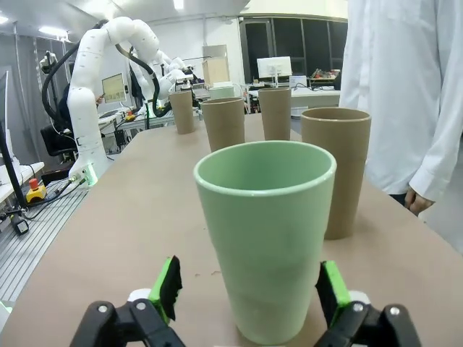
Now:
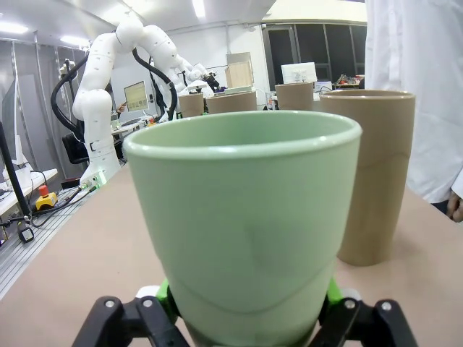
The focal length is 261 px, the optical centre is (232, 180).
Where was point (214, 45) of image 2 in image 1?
[191, 37]
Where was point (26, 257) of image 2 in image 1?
[23, 249]
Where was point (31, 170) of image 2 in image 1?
[19, 163]
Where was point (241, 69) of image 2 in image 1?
[219, 64]
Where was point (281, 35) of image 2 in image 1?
[257, 29]
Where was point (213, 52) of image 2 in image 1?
[190, 44]
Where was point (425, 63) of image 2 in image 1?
[392, 75]
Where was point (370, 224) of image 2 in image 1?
[336, 208]
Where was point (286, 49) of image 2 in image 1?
[263, 42]
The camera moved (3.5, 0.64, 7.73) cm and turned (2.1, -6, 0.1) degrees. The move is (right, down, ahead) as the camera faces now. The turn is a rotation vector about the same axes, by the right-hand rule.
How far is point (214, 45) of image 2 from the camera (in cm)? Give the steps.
In image 1: (191, 37)
Lens distortion: too large to triangulate
Depth ≈ 510.6 cm
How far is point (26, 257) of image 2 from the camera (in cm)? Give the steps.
In image 1: (23, 249)
Lens distortion: too large to triangulate
Depth ≈ 56.9 cm
